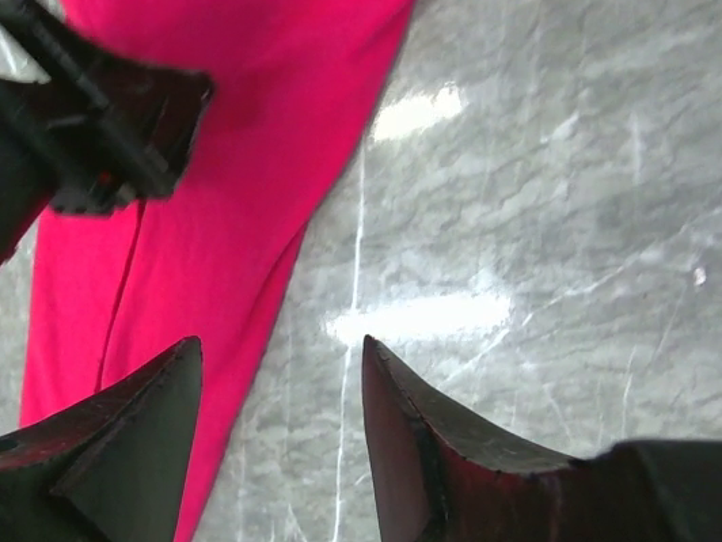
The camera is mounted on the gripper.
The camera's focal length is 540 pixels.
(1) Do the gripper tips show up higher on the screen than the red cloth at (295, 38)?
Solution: no
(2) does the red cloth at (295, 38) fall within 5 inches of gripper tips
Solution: no
